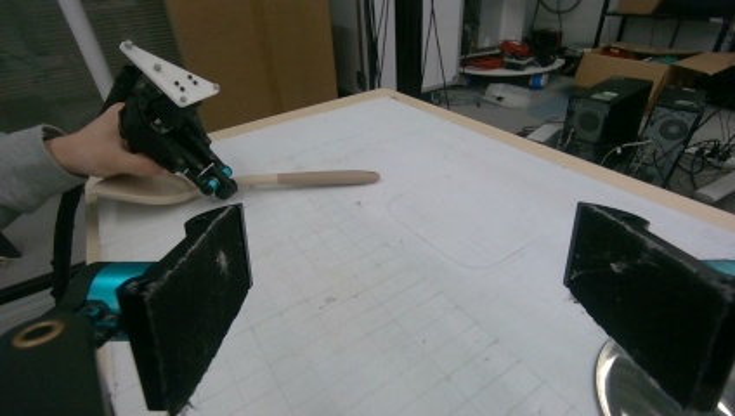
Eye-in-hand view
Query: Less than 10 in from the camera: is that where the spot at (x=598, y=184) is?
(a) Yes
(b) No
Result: (b)
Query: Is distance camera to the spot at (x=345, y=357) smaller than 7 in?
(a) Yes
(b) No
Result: (b)
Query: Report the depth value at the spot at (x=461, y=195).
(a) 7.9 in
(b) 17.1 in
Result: (b)
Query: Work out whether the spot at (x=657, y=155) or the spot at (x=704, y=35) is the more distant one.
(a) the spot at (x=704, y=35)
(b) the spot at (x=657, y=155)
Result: (a)
